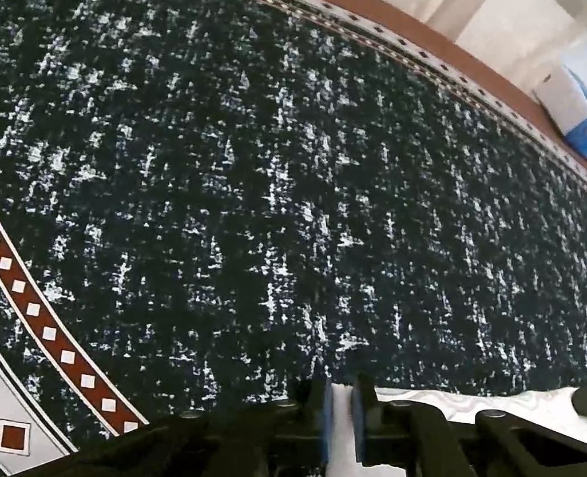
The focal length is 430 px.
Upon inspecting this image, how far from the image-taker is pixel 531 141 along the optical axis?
14.14 inches

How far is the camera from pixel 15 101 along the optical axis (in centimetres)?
15.3

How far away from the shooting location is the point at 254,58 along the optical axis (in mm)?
229

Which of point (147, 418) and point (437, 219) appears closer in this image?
point (147, 418)

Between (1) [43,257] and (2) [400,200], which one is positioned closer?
(1) [43,257]

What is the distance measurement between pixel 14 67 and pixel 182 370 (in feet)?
0.528

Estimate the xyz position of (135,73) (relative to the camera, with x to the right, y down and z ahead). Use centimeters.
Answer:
(-7.7, -8.1, 18.8)

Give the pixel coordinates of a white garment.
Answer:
(439, 400)

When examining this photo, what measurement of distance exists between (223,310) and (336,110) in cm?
13.9

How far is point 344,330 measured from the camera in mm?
174

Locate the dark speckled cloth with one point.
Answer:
(262, 169)

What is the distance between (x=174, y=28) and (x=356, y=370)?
0.202 metres

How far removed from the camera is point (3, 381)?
0.109 metres

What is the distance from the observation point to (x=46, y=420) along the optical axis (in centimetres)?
11.1

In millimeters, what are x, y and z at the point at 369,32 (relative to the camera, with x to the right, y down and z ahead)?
(56, -163, 305)

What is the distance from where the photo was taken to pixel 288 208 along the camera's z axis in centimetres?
19.0

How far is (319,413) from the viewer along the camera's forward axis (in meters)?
0.101

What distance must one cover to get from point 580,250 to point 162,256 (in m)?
0.336

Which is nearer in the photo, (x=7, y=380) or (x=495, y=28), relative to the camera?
(x=7, y=380)
